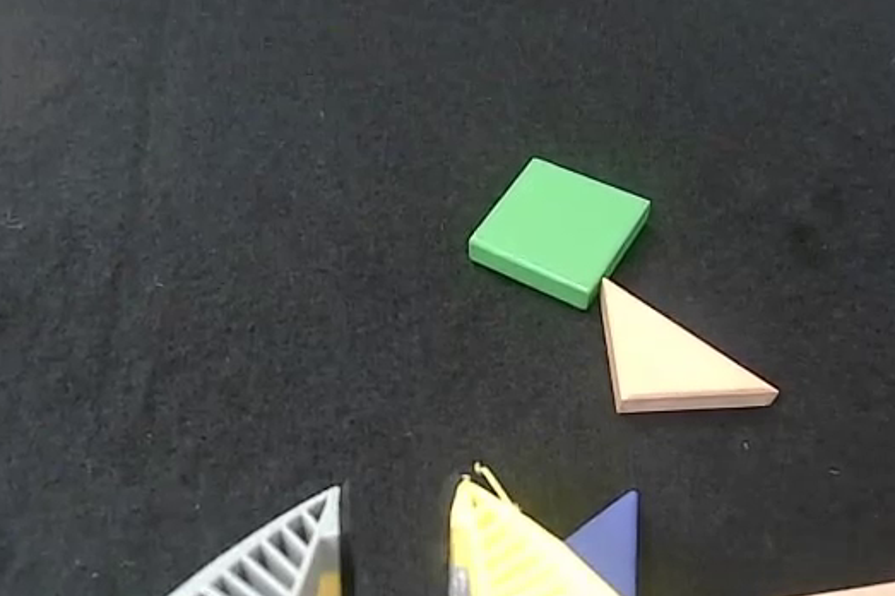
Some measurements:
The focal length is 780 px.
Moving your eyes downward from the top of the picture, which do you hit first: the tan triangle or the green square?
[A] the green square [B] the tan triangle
[A] the green square
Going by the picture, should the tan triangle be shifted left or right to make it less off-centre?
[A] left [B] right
[A] left
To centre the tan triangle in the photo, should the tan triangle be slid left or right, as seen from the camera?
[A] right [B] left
[B] left
